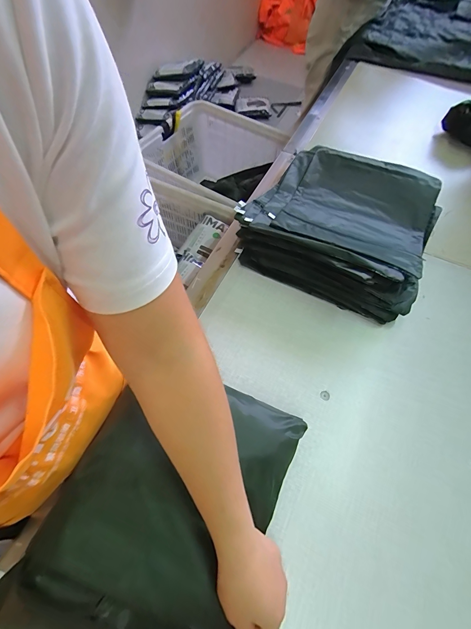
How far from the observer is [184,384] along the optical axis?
0.25 meters

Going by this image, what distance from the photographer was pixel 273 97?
2.12 m

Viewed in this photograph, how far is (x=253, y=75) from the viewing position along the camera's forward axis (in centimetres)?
219.0

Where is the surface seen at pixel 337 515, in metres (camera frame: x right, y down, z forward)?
(0.133, 0.262, 0.378)

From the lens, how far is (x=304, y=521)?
1.221 feet

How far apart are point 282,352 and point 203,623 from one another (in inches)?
12.82

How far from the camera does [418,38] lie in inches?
40.24

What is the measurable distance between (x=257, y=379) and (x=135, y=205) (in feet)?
1.09

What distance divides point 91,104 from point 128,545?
0.37 m

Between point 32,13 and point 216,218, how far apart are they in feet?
3.60

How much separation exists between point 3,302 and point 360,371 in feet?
1.51

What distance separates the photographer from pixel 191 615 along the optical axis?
0.28 metres

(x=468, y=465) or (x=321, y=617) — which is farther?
(x=468, y=465)

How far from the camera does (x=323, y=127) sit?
2.943 ft

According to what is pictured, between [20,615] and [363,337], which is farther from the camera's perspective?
[363,337]

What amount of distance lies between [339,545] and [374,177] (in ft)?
2.19

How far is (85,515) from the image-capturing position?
11.57 inches

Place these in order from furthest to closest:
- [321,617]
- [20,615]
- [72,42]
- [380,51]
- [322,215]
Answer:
[380,51] > [322,215] > [321,617] > [20,615] > [72,42]

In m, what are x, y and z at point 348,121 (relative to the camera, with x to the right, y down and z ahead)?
(0.333, -0.566, 0.851)

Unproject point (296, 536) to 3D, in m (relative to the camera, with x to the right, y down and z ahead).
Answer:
(0.076, 0.278, 0.364)

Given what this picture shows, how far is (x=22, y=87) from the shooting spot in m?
0.12

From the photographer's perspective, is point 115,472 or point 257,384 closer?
point 115,472

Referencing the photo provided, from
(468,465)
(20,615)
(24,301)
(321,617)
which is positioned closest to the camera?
(24,301)
